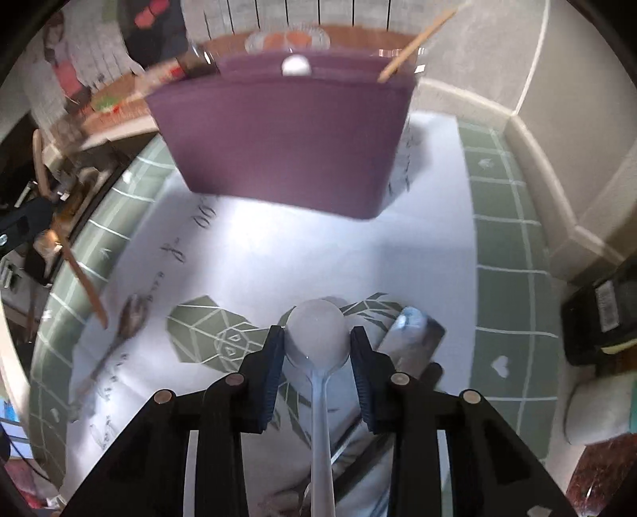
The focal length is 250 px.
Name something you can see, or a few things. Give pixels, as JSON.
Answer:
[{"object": "white plastic spoon", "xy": [317, 330]}]

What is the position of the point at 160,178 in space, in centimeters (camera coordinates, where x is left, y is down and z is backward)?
(17.5, -10.2, -21.7)

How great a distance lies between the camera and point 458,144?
21.3 centimetres

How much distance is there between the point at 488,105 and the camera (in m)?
0.202

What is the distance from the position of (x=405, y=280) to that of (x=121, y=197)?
11.88 inches

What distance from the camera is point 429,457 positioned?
4.4cm

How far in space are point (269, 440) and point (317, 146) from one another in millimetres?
174

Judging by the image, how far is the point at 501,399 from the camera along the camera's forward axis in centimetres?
11.0

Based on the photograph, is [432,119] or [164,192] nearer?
[164,192]

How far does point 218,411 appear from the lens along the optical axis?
2.40 inches

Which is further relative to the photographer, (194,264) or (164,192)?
(164,192)

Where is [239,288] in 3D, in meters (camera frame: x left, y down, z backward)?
(0.053, 0.012, -0.161)

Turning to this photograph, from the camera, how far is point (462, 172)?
19.7 centimetres

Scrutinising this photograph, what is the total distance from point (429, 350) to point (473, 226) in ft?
0.361

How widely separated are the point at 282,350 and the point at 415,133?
26.2 centimetres

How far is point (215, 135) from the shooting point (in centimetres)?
13.8

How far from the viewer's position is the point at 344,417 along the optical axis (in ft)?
0.397

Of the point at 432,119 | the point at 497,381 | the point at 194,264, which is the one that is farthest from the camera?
the point at 432,119
